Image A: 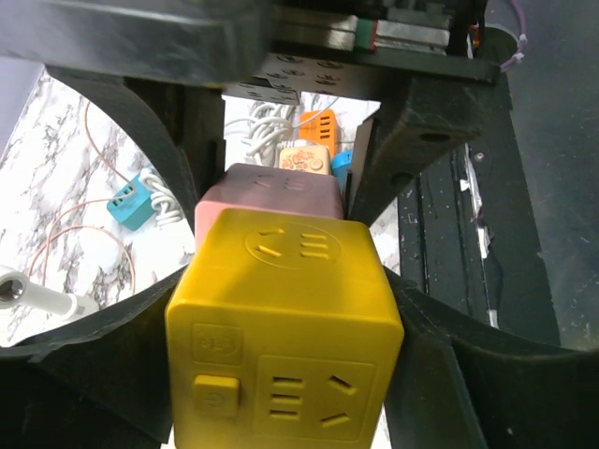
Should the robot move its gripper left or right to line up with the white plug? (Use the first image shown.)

Left.

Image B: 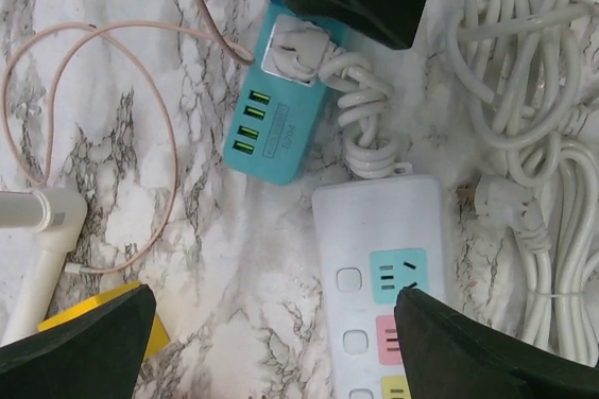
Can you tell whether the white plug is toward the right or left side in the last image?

Right.

